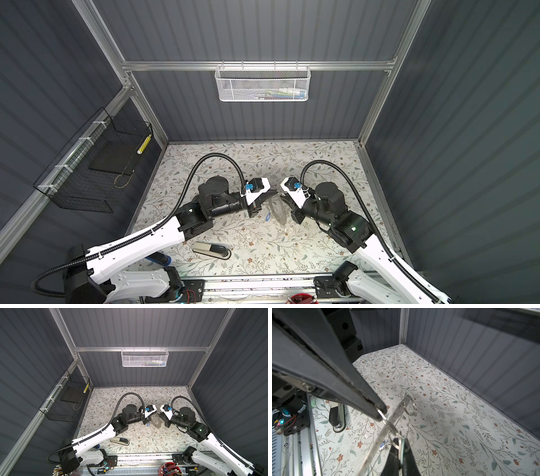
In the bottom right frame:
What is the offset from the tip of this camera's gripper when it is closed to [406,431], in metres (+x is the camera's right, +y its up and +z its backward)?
(0.023, -0.105, -0.276)

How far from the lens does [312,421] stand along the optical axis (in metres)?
0.369

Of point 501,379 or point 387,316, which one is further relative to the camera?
point 387,316

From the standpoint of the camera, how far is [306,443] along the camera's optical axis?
0.322 metres

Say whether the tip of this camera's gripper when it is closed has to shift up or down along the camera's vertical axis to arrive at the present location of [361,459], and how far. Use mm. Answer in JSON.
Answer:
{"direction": "down", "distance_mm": 162}

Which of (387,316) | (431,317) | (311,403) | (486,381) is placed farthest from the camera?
(387,316)

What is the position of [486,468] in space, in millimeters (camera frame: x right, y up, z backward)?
(286, -246, -315)

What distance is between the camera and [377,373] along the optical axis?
1.879ft

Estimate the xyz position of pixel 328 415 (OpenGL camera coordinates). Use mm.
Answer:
(-300, -99, -389)

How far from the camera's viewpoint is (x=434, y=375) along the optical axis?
0.603 metres

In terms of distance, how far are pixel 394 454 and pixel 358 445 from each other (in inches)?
12.88

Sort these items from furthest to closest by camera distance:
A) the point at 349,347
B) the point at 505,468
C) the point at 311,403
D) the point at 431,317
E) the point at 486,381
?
the point at 431,317 → the point at 486,381 → the point at 311,403 → the point at 505,468 → the point at 349,347

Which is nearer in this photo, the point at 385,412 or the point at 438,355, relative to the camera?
the point at 385,412

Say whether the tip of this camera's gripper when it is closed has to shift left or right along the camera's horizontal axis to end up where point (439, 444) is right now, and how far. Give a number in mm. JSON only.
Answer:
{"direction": "right", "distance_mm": 144}

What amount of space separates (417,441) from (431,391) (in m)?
0.261

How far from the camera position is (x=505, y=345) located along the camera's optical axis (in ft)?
1.280

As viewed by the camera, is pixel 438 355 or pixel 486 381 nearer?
pixel 486 381

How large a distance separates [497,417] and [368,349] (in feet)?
2.872

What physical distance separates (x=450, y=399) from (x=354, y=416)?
465 mm

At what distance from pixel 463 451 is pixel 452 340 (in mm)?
523

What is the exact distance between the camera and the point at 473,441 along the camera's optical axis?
36.6 centimetres

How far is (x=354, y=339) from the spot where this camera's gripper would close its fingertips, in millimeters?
116

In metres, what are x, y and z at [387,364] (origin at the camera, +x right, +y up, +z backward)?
(-0.090, 0.155, -0.635)

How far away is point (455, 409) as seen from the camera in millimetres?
452

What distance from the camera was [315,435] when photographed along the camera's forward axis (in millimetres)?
341

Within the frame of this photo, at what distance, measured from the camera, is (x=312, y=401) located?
1.384 feet

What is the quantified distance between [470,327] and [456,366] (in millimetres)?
199
